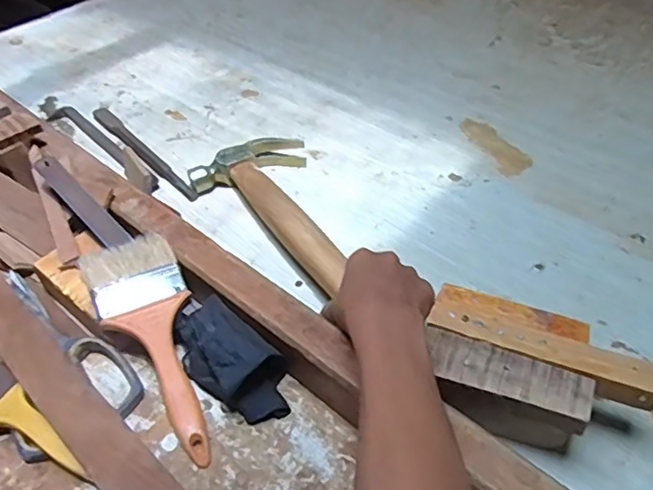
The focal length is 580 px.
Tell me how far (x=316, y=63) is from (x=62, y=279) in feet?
1.645

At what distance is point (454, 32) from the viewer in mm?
859

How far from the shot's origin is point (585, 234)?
54.3 centimetres

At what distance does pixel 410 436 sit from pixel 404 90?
1.848ft

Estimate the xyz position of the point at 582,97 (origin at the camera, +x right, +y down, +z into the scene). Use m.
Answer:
(0.319, -0.184, 0.718)

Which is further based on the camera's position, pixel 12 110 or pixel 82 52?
pixel 82 52

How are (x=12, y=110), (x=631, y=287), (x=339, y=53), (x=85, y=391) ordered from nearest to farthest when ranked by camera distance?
(x=85, y=391) < (x=631, y=287) < (x=12, y=110) < (x=339, y=53)

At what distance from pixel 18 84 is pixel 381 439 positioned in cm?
77.7

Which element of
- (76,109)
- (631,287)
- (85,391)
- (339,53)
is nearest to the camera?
(85,391)

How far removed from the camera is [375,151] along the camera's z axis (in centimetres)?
65.3

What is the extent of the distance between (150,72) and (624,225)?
0.642 metres

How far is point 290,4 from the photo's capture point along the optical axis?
0.978 m

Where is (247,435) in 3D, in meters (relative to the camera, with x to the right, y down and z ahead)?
(-0.056, 0.136, 0.409)

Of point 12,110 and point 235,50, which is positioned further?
point 235,50

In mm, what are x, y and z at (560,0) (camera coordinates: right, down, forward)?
(378, -395, 929)

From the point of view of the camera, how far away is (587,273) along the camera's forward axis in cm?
50.8

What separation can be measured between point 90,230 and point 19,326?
0.379 feet

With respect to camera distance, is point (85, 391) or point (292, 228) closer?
point (85, 391)

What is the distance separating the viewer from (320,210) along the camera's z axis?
0.585 m

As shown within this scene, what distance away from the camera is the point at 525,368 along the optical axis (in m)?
0.375

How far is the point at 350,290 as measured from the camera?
1.316 feet

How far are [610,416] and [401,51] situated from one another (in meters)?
0.573

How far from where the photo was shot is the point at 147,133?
0.702 metres
